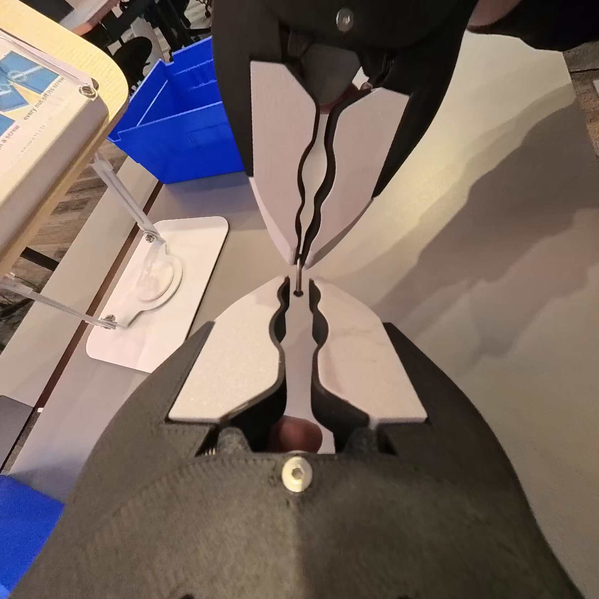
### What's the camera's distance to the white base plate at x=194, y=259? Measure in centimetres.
The camera is 34.6 centimetres from the white base plate at x=194, y=259.

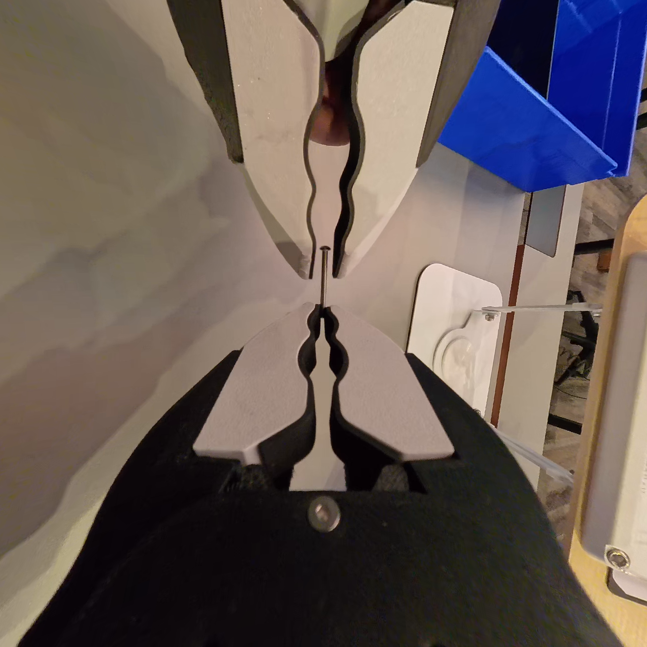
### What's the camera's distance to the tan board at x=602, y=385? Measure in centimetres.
The camera is 19.6 centimetres from the tan board at x=602, y=385.

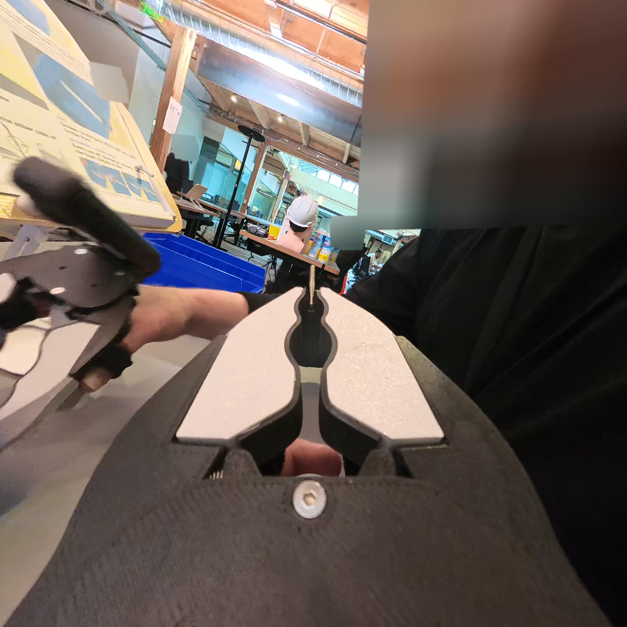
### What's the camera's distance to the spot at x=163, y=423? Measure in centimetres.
The camera is 6.6 centimetres from the spot at x=163, y=423.

